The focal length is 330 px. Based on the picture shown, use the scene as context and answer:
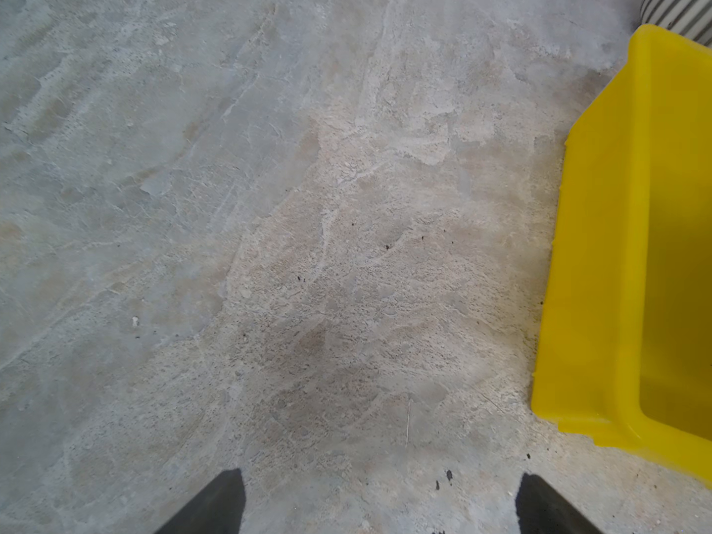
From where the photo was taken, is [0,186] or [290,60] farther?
[290,60]

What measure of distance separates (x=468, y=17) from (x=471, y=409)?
11.92 inches

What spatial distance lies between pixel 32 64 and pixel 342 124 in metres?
0.19

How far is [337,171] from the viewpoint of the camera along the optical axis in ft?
0.75

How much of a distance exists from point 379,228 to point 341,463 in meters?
0.13

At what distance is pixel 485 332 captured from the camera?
19.9 cm

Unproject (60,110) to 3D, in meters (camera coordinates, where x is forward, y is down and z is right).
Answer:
(0.224, -0.088, -0.177)

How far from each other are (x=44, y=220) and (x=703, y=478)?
338 millimetres

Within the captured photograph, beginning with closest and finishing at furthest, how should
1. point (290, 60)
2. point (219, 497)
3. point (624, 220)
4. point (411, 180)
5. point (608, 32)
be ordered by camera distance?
point (219, 497), point (624, 220), point (411, 180), point (290, 60), point (608, 32)

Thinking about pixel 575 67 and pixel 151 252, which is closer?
pixel 151 252

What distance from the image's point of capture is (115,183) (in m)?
0.21

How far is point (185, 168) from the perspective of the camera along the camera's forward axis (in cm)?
21.9

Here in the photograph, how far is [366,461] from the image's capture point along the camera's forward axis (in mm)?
171

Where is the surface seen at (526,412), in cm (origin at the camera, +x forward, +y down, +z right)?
(18.4, 8.1, 10.2)

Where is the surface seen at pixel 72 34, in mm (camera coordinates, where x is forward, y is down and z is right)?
(244, -142, -183)

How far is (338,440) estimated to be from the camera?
0.17 metres

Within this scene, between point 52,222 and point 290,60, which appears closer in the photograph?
point 52,222

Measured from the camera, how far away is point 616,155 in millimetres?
181

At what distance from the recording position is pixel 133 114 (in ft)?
0.75

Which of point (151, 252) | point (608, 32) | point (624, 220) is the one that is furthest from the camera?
point (608, 32)

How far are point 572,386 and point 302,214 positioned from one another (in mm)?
176

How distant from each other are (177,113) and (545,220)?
25.8 cm

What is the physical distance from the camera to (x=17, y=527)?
0.503 feet
